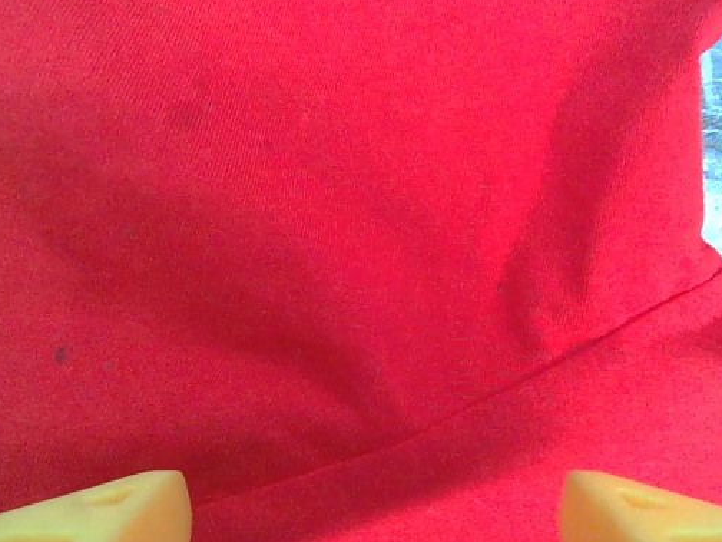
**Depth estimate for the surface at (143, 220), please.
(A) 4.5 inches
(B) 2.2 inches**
(A)

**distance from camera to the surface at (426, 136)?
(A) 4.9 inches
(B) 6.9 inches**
(A)

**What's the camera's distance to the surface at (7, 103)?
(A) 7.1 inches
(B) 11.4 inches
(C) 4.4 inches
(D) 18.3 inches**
(C)

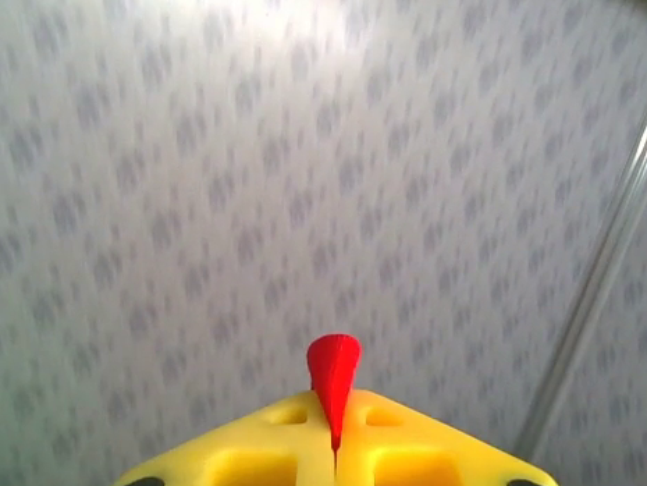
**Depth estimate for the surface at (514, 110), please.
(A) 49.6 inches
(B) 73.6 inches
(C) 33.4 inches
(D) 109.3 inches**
(C)

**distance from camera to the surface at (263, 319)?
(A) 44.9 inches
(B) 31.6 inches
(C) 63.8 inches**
(B)

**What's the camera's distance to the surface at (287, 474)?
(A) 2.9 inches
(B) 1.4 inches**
(A)

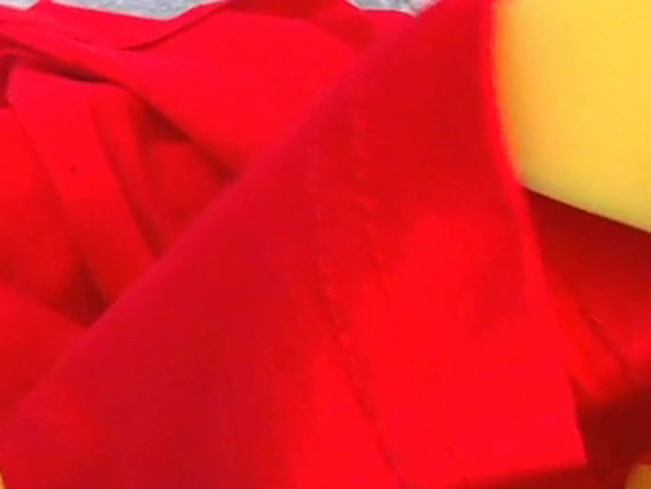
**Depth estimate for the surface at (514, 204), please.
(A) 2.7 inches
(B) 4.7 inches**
(A)

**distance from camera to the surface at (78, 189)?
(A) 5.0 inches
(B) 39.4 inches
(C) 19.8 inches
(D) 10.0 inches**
(D)

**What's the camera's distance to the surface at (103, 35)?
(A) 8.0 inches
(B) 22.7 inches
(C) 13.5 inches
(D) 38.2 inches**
(C)

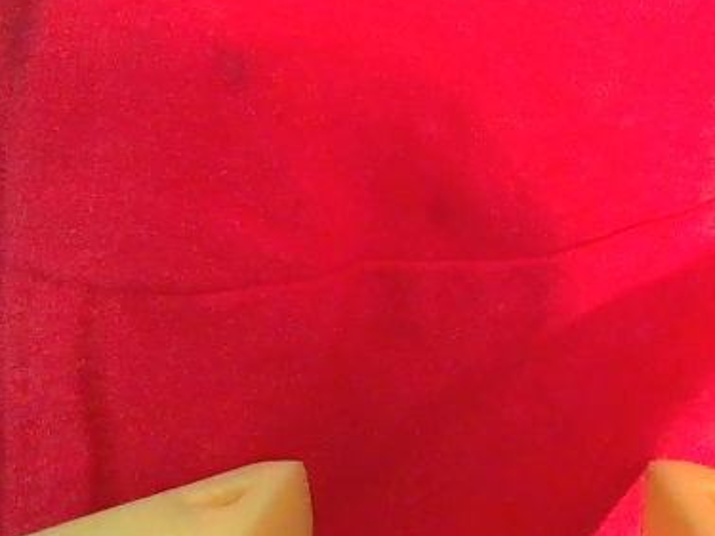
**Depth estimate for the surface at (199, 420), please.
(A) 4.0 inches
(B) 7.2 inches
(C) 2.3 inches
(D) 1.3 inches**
(A)

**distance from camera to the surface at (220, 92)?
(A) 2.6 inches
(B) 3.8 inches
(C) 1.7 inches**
(B)

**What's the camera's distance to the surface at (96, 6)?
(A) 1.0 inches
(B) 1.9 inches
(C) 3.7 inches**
(C)

